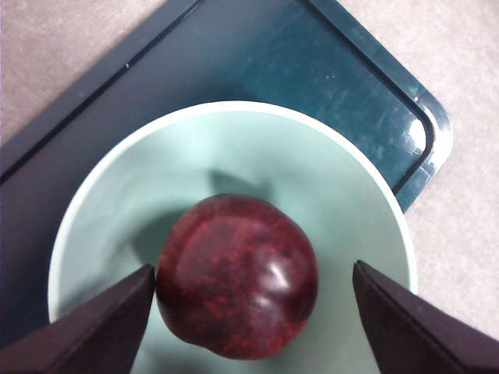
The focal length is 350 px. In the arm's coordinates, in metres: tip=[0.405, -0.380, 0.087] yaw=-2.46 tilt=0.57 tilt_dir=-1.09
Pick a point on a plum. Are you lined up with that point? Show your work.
Plum: at (253, 267)
Spot straight below the gripper: (258, 272)
Error right in the picture ≈ -0.002 m
Error up in the picture ≈ 0.002 m
Picture right, in the arm's axes = (cos(yaw), sin(yaw)) = (cos(-2.46), sin(-2.46)) = (-0.777, -0.630)
Picture up, in the arm's axes = (-sin(yaw), cos(yaw)) = (0.630, -0.777)
Move = error right × picture right + error up × picture up = -0.002 × (-0.777, -0.630) + 0.002 × (0.630, -0.777) = (0.003, 0.000) m
Goal = tip + move = (0.405, -0.380) + (0.003, 0.000) = (0.408, -0.380) m
Distance to move = √(0.003² + 0.000²) = 0.003 m
Lined up (within 0.02 m)? 0.003 < 0.02, so yes
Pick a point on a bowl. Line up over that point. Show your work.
Bowl: at (351, 179)
Spot straight below the gripper: (258, 272)
Error right in the picture ≈ 0.037 m
Error up in the picture ≈ 0.034 m
Picture right, in the arm's axes = (cos(yaw), sin(yaw)) = (cos(-2.46), sin(-2.46)) = (-0.777, -0.630)
Picture up, in the arm's axes = (-sin(yaw), cos(yaw)) = (0.630, -0.777)
Move = error right × picture right + error up × picture up = 0.037 × (-0.777, -0.630) + 0.034 × (0.630, -0.777) = (-0.007, -0.050) m
Goal = tip + move = (0.405, -0.380) + (-0.007, -0.050) = (0.398, -0.430) m
Distance to move = √((-0.007)² + (-0.050)²) = 0.050 m
Lined up before the move (within 0.02 m)? 0.050 ≥ 0.02, so no
